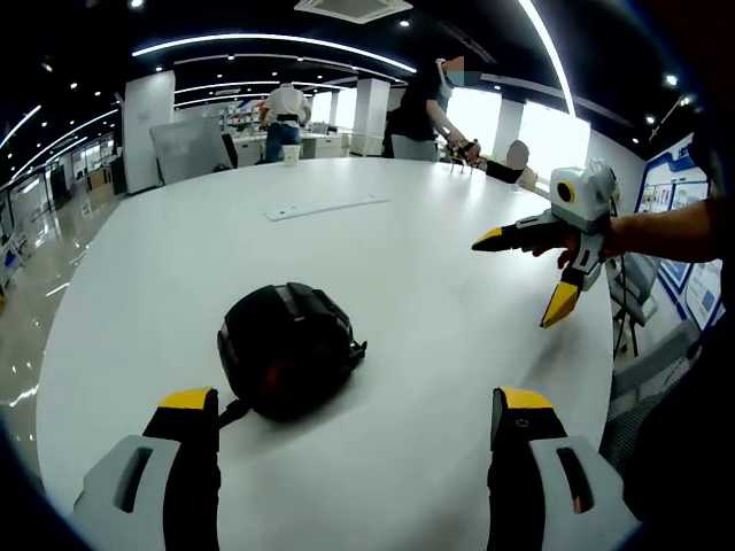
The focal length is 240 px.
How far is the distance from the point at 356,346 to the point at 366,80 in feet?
20.664

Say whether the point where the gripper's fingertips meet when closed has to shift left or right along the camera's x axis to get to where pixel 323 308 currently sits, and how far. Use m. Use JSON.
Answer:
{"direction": "left", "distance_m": 0.026}

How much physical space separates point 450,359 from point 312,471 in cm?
15.2

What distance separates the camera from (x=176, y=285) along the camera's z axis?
23.9 centimetres

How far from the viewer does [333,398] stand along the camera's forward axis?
0.547 feet

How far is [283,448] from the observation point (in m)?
0.129

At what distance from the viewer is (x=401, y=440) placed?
0.471ft

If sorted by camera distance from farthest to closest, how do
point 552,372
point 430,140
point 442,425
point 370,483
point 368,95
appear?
point 368,95 > point 430,140 > point 552,372 > point 442,425 > point 370,483

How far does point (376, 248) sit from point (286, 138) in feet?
7.678

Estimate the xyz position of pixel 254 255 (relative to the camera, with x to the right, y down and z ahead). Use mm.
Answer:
(-151, -36, 311)

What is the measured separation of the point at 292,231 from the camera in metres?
0.377

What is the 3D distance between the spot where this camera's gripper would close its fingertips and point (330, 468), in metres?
0.068

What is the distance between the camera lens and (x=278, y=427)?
0.461 ft

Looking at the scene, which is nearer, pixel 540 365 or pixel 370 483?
pixel 370 483

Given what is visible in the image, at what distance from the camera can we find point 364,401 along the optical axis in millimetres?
168

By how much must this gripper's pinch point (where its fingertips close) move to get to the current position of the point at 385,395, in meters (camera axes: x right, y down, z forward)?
(0.013, 0.030, 0.058)

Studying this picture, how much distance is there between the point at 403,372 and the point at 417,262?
18.8 cm

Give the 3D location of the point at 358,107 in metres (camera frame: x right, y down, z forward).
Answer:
(-0.111, -4.235, 4.794)

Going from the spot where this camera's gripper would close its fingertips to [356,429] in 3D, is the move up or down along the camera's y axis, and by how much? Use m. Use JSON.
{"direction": "down", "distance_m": 0.046}

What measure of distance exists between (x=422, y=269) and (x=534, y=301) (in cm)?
18.4

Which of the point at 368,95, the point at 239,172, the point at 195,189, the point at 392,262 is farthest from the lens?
the point at 368,95

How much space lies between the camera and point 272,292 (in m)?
0.131

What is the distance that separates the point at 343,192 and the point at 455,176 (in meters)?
0.812

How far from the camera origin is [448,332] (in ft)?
0.772

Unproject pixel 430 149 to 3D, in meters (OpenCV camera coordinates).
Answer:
(0.442, -0.875, 1.399)

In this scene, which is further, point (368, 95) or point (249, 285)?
point (368, 95)

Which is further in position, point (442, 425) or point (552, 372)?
point (552, 372)
